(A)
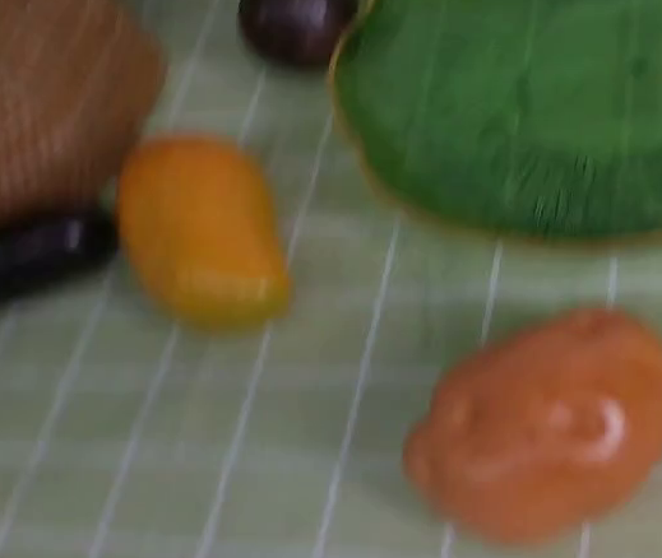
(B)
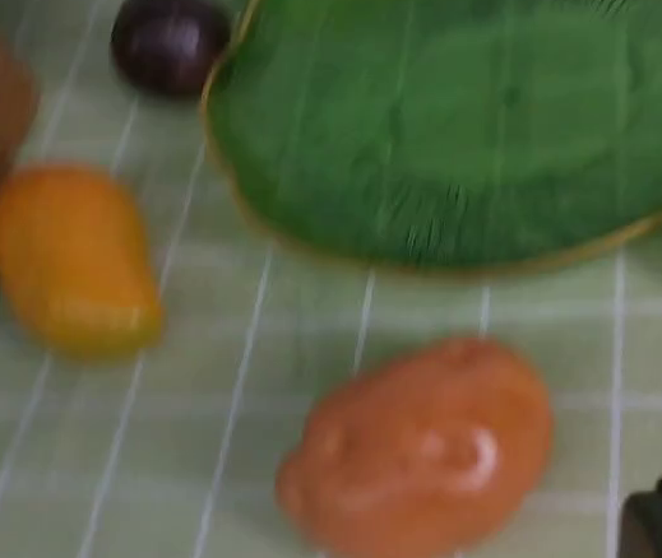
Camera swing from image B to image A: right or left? Left
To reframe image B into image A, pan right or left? Left
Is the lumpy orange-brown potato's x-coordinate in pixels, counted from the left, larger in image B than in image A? No
